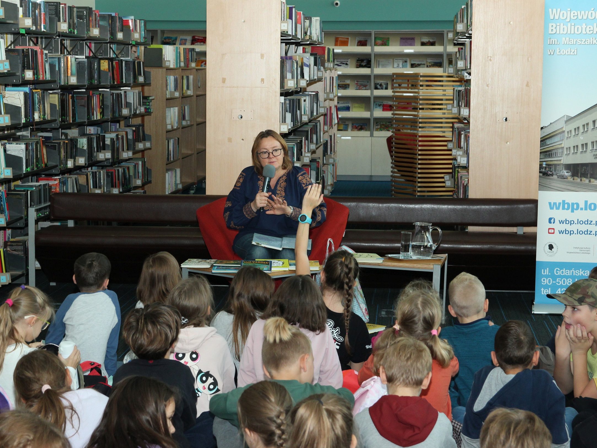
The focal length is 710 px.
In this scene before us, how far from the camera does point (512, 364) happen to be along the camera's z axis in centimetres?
244

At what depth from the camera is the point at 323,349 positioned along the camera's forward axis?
8.78ft

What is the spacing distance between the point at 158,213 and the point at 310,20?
423 cm

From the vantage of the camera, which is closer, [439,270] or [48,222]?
[439,270]

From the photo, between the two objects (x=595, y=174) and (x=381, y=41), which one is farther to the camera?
(x=381, y=41)

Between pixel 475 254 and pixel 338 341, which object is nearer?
pixel 338 341

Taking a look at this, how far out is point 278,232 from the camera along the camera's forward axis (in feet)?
14.7

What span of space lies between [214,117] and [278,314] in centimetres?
327

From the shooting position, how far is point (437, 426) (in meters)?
2.08

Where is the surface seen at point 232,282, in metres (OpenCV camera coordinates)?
(-0.29, 0.26, 3.09)

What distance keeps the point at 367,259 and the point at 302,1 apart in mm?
8886

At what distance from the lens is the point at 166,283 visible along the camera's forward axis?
3.40 metres

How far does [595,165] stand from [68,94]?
493cm

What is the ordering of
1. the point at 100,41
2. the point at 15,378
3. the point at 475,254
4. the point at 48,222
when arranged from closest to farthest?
the point at 15,378
the point at 475,254
the point at 48,222
the point at 100,41

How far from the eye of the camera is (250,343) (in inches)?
102

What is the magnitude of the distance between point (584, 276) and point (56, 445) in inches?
158

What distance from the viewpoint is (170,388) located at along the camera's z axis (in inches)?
76.6

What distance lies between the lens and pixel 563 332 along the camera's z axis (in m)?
2.90

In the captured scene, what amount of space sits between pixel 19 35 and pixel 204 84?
596 centimetres

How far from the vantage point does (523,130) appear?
18.4 feet

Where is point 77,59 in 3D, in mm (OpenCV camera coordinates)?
(-2259, -1679, 7172)

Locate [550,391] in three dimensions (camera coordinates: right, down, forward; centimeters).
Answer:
(80, 54, 228)

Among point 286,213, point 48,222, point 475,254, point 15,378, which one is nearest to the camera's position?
point 15,378
